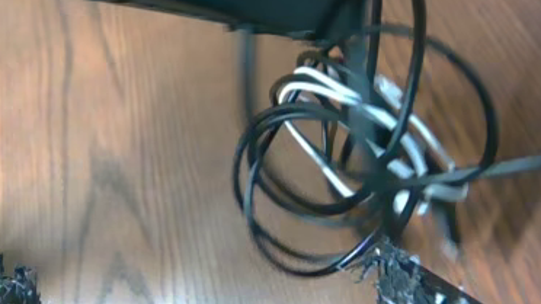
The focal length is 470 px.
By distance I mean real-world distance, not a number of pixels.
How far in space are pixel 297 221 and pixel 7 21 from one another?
0.441 meters

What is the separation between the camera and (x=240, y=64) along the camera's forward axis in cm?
42.5

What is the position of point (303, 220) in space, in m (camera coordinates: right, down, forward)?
(0.023, 0.050, 0.359)

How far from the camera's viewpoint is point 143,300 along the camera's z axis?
36.5 centimetres

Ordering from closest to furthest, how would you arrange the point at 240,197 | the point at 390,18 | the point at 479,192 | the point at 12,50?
the point at 479,192, the point at 240,197, the point at 390,18, the point at 12,50

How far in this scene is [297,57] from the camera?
1.357 feet

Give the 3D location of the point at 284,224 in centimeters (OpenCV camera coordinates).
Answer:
(0.9, 5.4, 36.2)

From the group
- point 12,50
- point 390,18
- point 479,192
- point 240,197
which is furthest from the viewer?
point 12,50

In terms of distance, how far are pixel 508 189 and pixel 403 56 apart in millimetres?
125

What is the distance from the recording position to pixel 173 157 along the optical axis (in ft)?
1.335

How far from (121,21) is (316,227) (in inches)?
11.94

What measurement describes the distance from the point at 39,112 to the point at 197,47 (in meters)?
0.182

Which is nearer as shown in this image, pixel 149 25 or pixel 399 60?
pixel 399 60

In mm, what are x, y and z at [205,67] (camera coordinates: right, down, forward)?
(-61, -79, 434)

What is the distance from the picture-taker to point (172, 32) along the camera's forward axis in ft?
1.514

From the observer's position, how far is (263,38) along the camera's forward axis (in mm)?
430

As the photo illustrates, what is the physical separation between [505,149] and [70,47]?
1.372 feet

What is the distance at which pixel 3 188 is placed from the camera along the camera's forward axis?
1.444ft

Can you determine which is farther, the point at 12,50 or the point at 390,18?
the point at 12,50

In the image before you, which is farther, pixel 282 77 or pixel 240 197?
pixel 282 77

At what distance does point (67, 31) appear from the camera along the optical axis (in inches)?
19.74

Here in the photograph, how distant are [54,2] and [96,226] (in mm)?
295

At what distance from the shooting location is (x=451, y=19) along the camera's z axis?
15.53 inches
